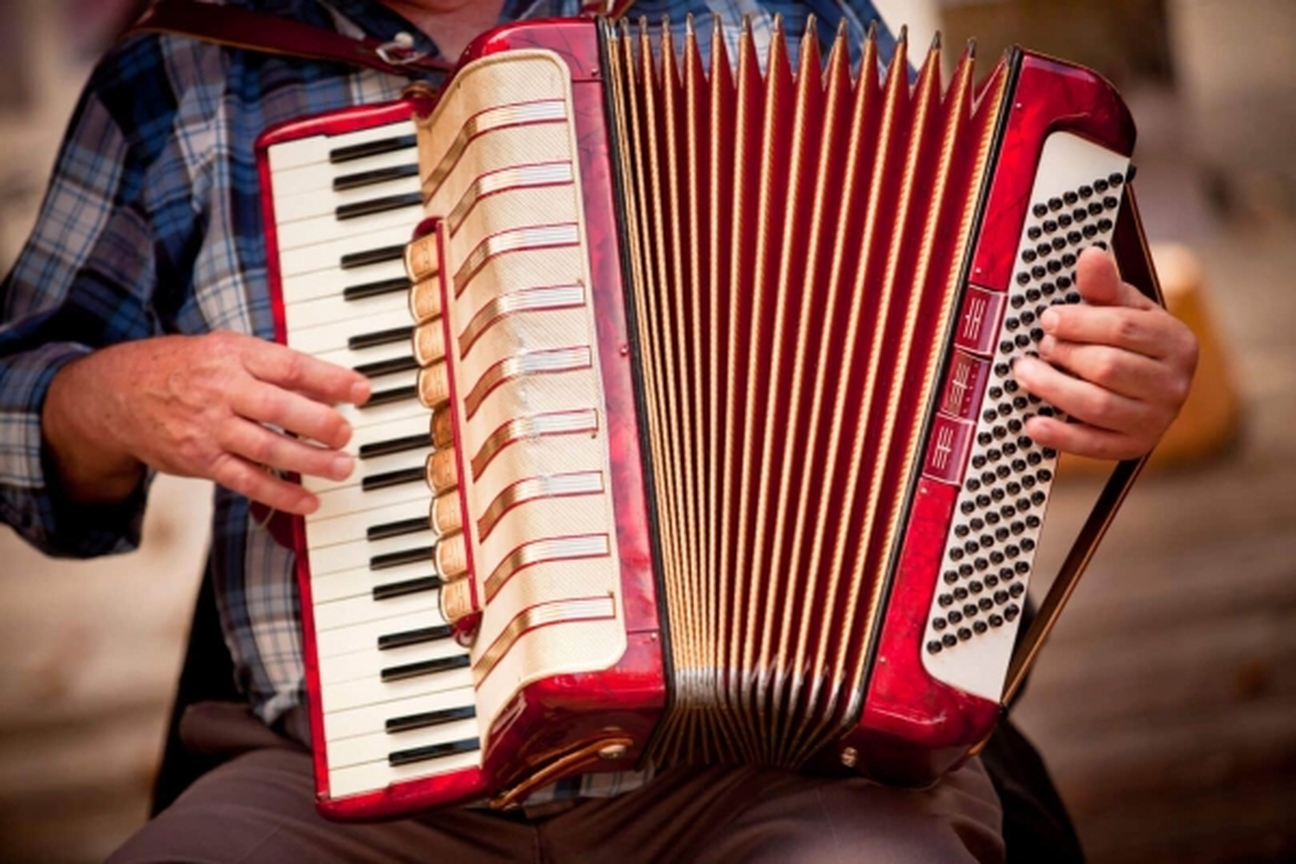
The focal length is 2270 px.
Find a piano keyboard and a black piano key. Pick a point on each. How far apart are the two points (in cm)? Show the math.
Piano keyboard: at (392, 448), depth ≈ 164.1 cm
Black piano key: at (433, 752), depth ≈ 159.4 cm
Offset across the image ≈ 21.6 cm
Depth offset = 164.1 - 159.4 = 4.7 cm
Total distance = √(offset across the image² + depth offset²) = √(21.6² + 4.7²) = 22.1 cm
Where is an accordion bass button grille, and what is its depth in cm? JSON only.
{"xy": [1003, 422], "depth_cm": 159.6}
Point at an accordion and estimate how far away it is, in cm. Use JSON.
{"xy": [681, 402], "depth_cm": 156.3}
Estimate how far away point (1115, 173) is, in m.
1.600
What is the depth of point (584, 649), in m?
1.507
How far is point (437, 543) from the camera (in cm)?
161.4
